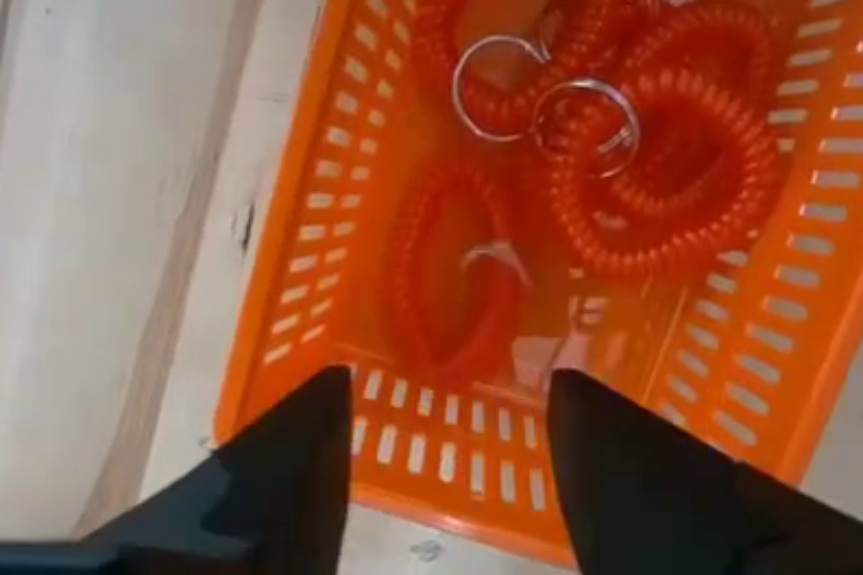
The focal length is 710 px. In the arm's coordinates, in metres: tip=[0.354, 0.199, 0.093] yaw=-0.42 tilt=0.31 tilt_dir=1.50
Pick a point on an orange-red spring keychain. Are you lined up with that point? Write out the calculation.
Orange-red spring keychain: at (460, 360)
Going straight down, the gripper lands at: (472, 337)
Gap right in the picture ≈ -0.004 m
Gap up in the picture ≈ -0.006 m
Picture right, in the arm's axes = (cos(yaw), sin(yaw)) = (cos(-0.42), sin(-0.42)) = (0.913, -0.408)
Picture up, in the arm's axes = (-sin(yaw), cos(yaw)) = (0.408, 0.913)
Move = gap right × picture right + gap up × picture up = -0.004 × (0.913, -0.408) + (-0.006) × (0.408, 0.913) = (-0.006, -0.004) m
Target = tip + move = (0.354, 0.199) + (-0.006, -0.004) = (0.348, 0.195) m
Length of the move = √((-0.006)² + (-0.004)²) = 0.007 m
Lined up (within 0.02 m)? 0.007 < 0.02, so yes
